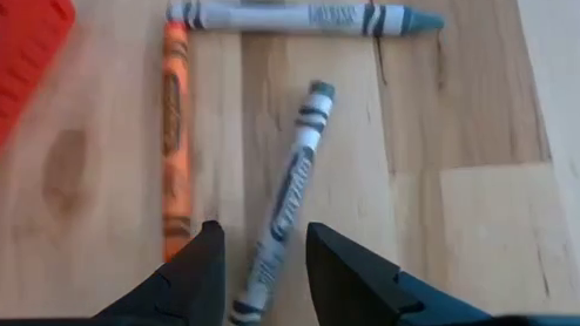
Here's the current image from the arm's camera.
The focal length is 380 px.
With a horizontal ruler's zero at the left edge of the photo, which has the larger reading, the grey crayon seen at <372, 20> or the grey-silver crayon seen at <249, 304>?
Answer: The grey crayon
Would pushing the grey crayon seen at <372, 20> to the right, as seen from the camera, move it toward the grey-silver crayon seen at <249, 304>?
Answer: No
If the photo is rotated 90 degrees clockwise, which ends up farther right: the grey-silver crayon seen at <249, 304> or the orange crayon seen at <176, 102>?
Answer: The orange crayon
